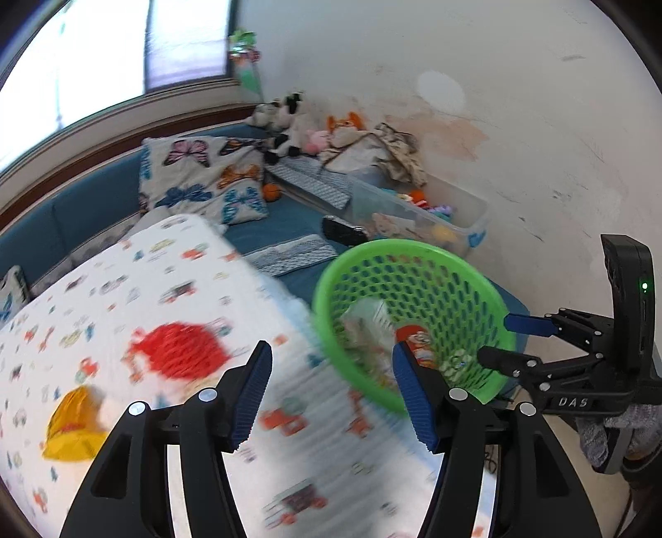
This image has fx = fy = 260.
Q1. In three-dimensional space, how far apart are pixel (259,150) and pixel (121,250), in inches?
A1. Estimated: 36.2 in.

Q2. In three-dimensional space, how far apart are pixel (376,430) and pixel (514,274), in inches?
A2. Estimated: 33.3 in.

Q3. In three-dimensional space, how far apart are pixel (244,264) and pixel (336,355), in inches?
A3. Estimated: 7.4 in.

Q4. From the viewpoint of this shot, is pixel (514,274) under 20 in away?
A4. no

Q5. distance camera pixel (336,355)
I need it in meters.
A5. That's 0.236 m.

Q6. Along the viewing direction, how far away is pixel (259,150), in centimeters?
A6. 107.3 cm.

